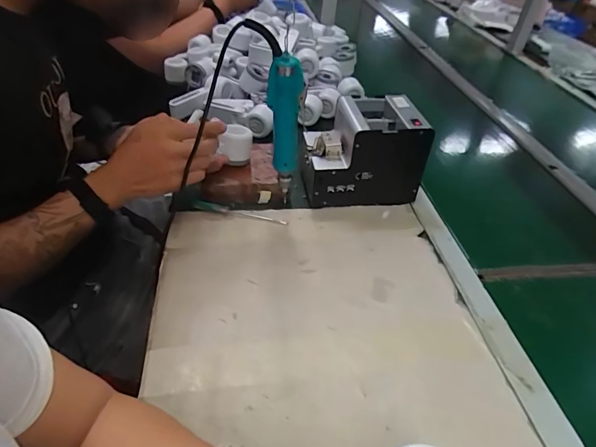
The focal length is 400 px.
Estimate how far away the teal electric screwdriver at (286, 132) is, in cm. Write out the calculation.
Edge pixels: (292, 55), (282, 191)
Real span parallel to the image plane ≈ 18.9 cm
Span in pixels = √((292 - 282)² + (191 - 55)²) = 136 px
Distance = focal length · real span / span in pixels = 400 · 18.9 / 136 = 55.6 cm
